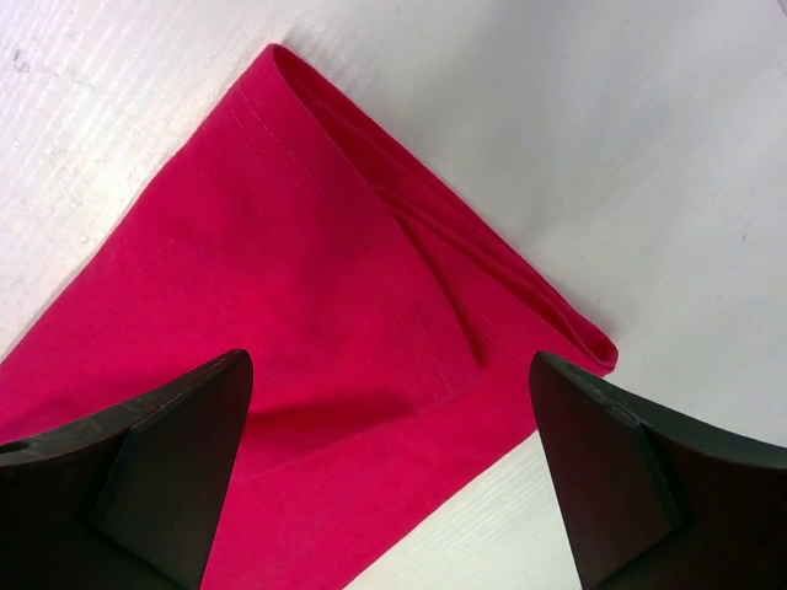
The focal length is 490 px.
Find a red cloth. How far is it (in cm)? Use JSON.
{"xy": [293, 240], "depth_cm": 17.8}
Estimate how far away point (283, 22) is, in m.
0.15
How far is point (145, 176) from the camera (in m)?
0.17
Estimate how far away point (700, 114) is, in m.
0.16
